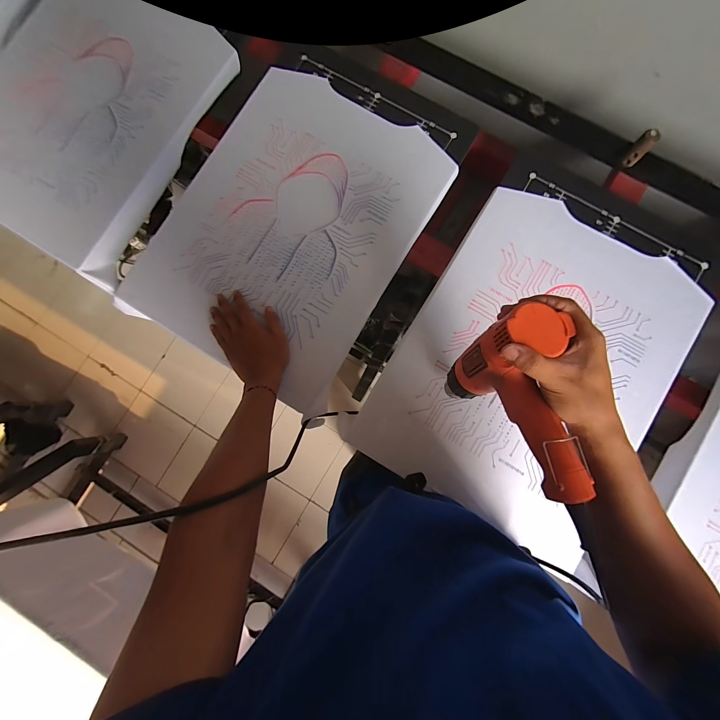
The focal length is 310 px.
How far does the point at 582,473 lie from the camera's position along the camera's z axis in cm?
27.3

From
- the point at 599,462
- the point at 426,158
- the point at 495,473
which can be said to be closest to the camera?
the point at 599,462

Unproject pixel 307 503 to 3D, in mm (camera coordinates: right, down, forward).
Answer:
(-237, 646, 1397)

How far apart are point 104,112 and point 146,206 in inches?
7.78

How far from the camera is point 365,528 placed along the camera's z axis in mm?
311

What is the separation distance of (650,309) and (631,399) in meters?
0.153

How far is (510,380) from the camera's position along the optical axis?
0.328 meters

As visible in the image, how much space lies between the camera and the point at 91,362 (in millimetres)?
1514

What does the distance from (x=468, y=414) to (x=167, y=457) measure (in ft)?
4.979

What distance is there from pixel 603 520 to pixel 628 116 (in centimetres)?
71.9

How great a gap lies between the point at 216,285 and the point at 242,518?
0.387m

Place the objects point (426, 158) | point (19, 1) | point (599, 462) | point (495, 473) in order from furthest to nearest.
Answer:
1. point (19, 1)
2. point (426, 158)
3. point (495, 473)
4. point (599, 462)

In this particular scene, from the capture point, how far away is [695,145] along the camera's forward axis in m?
0.654

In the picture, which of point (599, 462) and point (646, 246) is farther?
point (646, 246)

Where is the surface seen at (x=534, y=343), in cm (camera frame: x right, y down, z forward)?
(16.1, -1.5, 28.6)

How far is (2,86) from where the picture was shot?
60.6 centimetres

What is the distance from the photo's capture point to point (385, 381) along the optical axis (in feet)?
1.669

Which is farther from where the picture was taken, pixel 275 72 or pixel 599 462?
pixel 275 72

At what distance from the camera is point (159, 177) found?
587 millimetres

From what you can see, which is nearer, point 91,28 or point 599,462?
point 599,462

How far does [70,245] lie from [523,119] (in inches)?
33.31

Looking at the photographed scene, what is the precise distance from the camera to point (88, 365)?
1.514 metres

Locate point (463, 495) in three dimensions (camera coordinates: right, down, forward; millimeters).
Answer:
(162, 213, 485)
